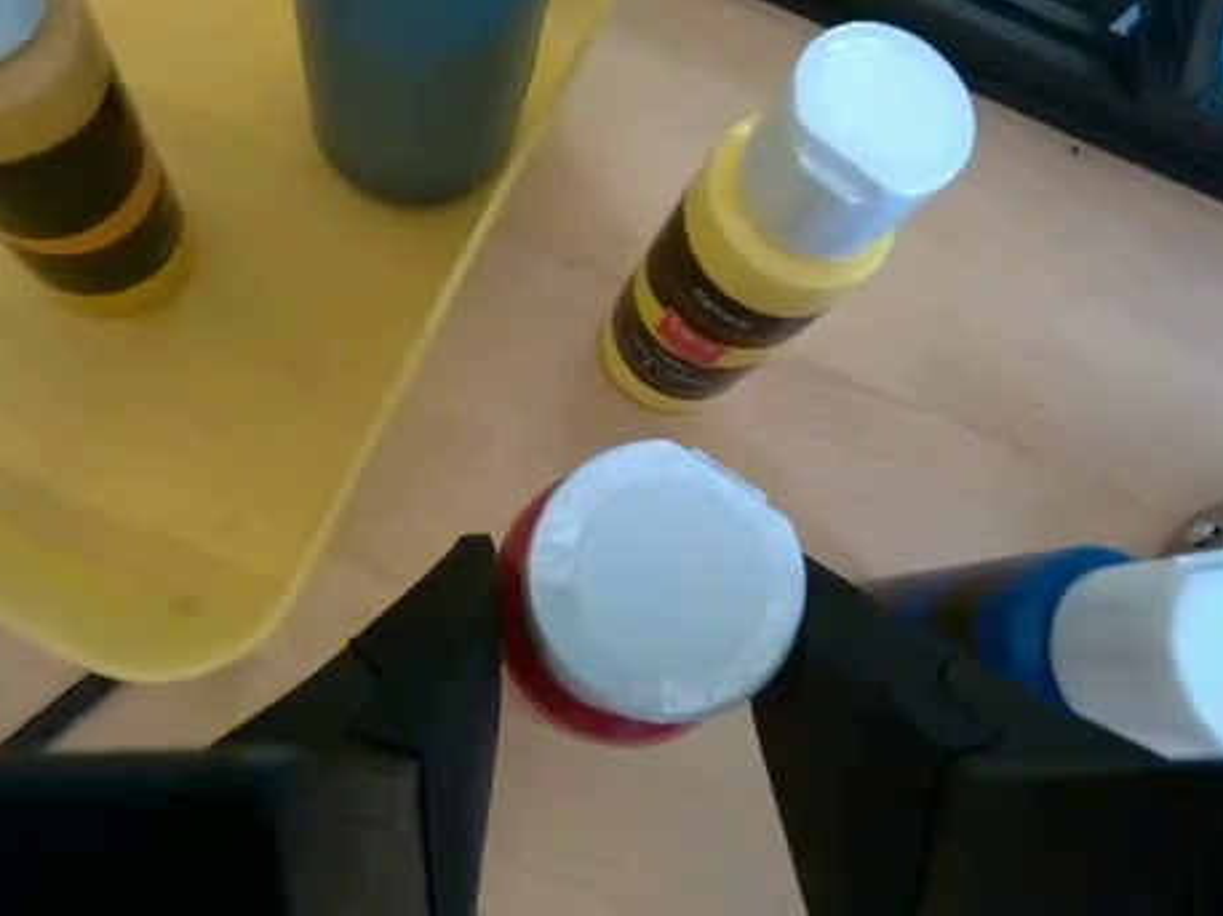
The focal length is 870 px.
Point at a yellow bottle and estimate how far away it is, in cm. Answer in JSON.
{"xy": [781, 209], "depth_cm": 12.8}
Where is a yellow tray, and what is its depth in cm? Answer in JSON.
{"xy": [102, 463], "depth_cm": 18.3}
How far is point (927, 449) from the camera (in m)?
0.217
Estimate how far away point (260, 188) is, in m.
0.204
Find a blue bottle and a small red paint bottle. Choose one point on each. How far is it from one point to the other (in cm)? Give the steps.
Blue bottle: pixel (1154, 647), depth ≈ 11.0 cm
Small red paint bottle: pixel (639, 604), depth ≈ 8.2 cm
Difference across the image ≈ 6.9 cm
Depth difference = 11.0 − 8.2 = 2.8 cm
Distance = √(difference across the image² + depth difference²) = √(6.9² + 2.8²) = 7.4 cm
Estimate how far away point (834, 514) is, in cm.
20.8
